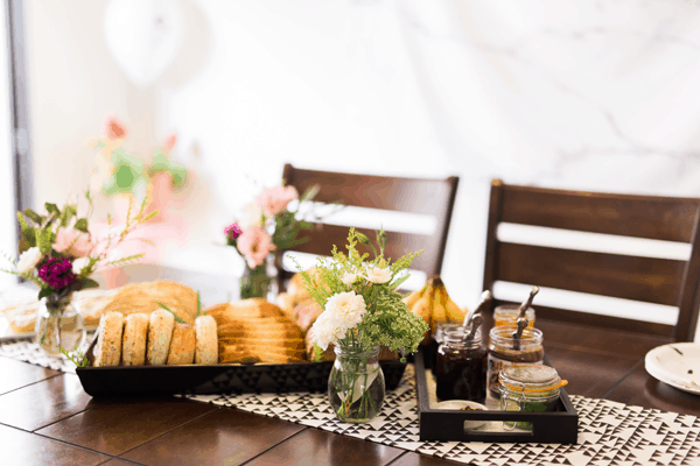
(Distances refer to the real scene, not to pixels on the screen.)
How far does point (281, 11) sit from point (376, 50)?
0.55 metres

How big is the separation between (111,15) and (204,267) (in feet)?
4.38

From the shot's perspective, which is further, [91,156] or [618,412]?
[91,156]

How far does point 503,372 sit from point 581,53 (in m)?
1.87

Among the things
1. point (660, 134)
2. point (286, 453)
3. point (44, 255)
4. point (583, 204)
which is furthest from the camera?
point (660, 134)

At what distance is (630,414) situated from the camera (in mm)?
1022

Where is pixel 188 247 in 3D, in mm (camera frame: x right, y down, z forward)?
(-876, 79, 3549)

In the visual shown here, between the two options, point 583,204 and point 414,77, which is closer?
point 583,204

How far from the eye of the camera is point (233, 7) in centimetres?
325

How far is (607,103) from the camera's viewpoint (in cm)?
245

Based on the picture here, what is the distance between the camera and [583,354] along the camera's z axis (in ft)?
4.24

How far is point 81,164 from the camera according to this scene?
336 cm

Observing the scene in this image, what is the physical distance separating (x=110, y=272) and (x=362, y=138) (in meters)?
1.48

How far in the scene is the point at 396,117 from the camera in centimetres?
292

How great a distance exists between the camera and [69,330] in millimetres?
1214

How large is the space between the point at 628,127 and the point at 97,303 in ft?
6.38

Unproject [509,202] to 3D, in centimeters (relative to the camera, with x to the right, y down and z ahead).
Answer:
(42, -8, 172)

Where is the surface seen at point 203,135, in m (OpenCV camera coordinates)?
(-0.77, -0.51, 3.46)

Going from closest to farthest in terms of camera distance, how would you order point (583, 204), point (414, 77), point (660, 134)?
point (583, 204) < point (660, 134) < point (414, 77)

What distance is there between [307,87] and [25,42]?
136cm

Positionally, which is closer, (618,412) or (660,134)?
(618,412)

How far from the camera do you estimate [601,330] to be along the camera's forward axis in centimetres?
148

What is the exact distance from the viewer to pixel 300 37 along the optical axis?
310 cm
